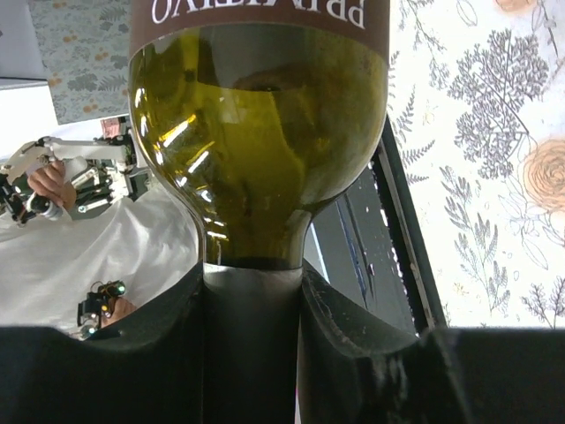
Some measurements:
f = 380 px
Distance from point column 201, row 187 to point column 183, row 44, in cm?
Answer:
3.4
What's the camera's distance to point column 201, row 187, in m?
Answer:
0.095
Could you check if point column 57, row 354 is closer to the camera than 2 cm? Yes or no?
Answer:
No
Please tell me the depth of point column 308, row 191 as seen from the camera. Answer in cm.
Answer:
9.8
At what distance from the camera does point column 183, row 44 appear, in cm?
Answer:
8.7
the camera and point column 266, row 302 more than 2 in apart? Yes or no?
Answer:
Yes
